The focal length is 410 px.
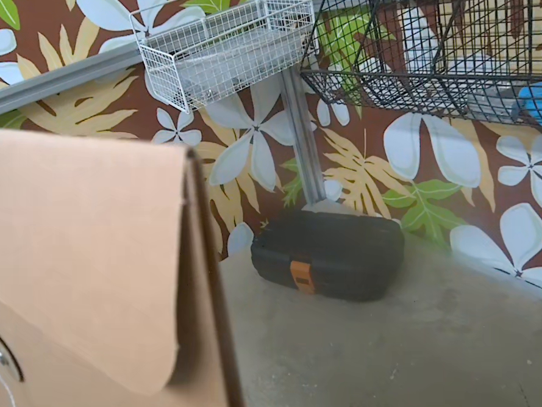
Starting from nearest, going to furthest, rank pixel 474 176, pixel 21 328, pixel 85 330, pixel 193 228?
pixel 193 228 → pixel 85 330 → pixel 21 328 → pixel 474 176

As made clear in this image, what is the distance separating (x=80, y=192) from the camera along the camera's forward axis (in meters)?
0.08

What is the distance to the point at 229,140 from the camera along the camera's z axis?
0.86 metres

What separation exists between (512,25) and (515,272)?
0.33m

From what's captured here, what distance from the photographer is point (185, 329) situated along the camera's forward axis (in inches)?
2.77

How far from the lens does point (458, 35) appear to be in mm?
536

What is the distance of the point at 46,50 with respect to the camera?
0.65m

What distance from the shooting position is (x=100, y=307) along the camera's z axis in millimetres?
87

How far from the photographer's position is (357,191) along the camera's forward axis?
0.88m

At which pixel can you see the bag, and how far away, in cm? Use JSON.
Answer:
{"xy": [74, 267], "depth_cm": 9.2}

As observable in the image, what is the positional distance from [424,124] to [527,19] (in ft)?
0.69

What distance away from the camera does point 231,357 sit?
6.9 cm

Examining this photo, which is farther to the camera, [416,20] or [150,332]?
[416,20]

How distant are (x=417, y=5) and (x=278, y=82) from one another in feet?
1.23

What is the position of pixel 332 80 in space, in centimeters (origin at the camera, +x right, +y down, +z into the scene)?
(11.6, -21.5, 78.5)

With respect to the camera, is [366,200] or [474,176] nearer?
[474,176]

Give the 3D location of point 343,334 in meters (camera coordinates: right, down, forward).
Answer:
(0.106, 0.179, 0.594)

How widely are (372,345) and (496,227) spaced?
0.25m
